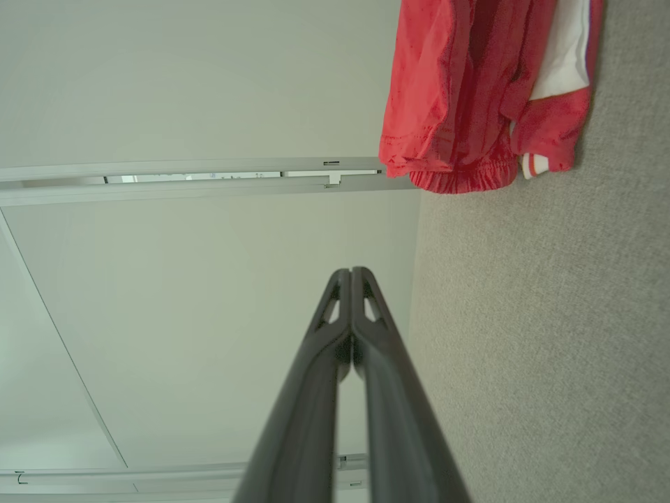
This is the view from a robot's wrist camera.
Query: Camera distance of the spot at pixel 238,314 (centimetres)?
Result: Approximately 89.8 centimetres
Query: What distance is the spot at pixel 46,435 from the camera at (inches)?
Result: Approximately 39.8 inches
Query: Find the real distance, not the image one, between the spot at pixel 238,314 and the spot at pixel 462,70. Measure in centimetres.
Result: Approximately 83.2 centimetres
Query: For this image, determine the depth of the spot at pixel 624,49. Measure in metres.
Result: Approximately 0.145 metres
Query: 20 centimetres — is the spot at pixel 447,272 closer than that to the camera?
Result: No
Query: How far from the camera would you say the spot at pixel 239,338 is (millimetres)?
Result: Approximately 931 millimetres
